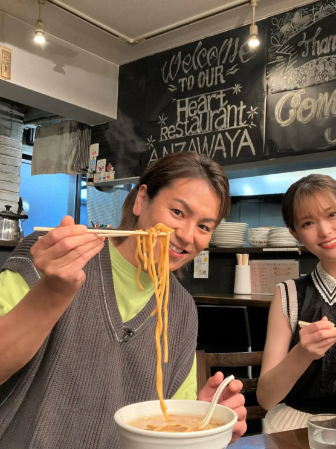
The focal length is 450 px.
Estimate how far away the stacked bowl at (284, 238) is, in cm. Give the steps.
Endpoints: (267, 241), (297, 241)
Actual span ≈ 21.9 cm
Apparent span = 297 − 267 = 30 px
Distance = focal length × actual span ÷ apparent span = 450 × 21.9 ÷ 30 = 328.5 cm
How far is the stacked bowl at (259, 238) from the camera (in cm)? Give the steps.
Endpoints: (247, 237), (268, 237)
Actual span ≈ 16.3 cm
Apparent span = 268 − 247 = 21 px
Distance = focal length × actual span ÷ apparent span = 450 × 16.3 ÷ 21 = 349.3 cm
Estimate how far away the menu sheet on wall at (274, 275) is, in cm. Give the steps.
Endpoints: (250, 276), (299, 276)
Actual span ≈ 38.0 cm
Apparent span = 299 − 250 = 49 px
Distance = focal length × actual span ÷ apparent span = 450 × 38.0 ÷ 49 = 349.0 cm
